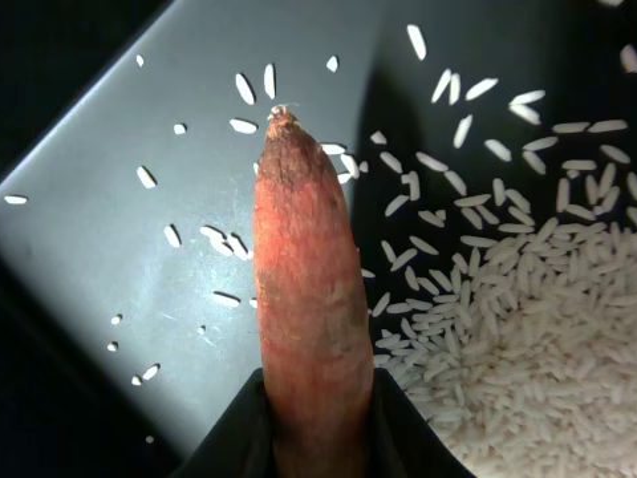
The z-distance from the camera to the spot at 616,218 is 9.3 cm.
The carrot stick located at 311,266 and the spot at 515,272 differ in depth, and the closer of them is the carrot stick located at 311,266.
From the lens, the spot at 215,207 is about 10.5 cm away.
